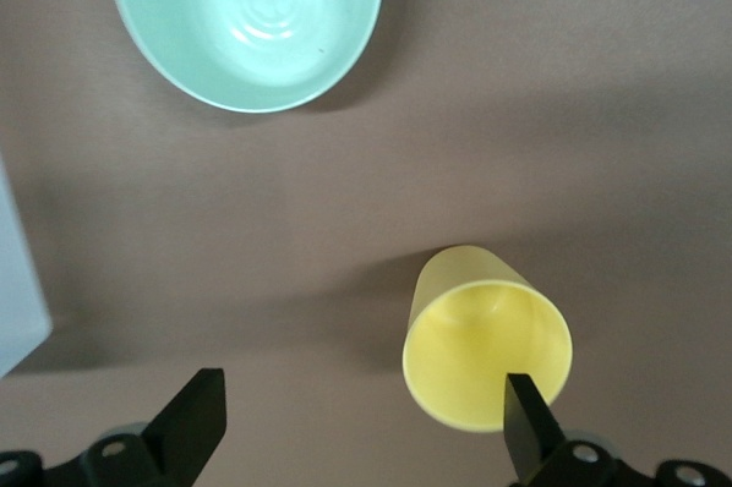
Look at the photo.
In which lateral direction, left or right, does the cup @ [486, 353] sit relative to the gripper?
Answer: Right.
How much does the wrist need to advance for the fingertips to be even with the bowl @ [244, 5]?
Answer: Around 10.1 cm.
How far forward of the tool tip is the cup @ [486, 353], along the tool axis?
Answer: Around 10.0 cm.
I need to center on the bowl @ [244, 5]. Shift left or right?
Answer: Left.
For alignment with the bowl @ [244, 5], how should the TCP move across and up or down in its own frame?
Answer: Left 7.0 cm, then up 16.8 cm.
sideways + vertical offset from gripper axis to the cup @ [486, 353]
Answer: Right 6.1 cm, then down 2.1 cm.
